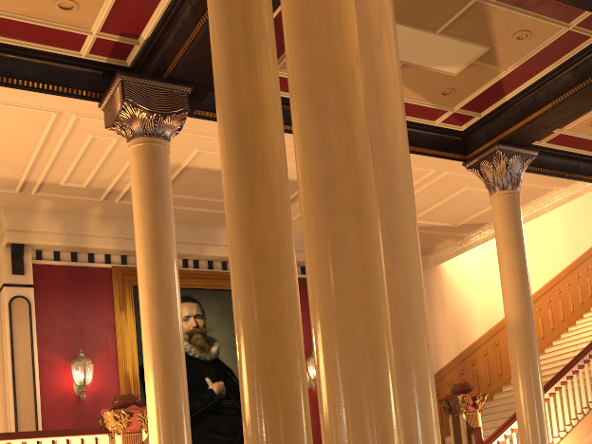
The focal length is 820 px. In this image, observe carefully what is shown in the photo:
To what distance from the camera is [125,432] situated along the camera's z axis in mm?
8180

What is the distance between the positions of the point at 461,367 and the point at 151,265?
902cm

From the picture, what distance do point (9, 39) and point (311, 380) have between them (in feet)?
23.6

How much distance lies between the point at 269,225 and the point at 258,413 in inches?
38.4

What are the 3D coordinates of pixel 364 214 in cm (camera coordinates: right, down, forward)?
(30, -3, 368)

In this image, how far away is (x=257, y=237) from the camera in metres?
4.39

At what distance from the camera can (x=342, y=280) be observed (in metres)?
3.55

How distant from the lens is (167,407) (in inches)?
281

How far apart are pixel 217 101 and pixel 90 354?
8.03m

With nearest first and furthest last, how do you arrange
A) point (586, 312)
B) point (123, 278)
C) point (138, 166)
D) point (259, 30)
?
point (259, 30) < point (138, 166) < point (123, 278) < point (586, 312)

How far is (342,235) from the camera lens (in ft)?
11.9

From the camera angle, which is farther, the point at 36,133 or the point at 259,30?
the point at 36,133

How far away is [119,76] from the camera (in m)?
7.82

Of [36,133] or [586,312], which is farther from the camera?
[586,312]

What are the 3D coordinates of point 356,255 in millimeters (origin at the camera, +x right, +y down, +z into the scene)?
(254, 141, 3590)

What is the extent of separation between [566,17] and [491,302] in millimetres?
8794

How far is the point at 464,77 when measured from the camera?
8931 millimetres

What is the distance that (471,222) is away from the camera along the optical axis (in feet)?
45.6

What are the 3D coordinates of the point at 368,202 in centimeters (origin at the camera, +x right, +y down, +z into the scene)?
(31, -8, 371)

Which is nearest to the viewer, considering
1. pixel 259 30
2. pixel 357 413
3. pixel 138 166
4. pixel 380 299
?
pixel 357 413

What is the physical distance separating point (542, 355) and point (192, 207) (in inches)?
308

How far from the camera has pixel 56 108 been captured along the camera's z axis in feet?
30.6
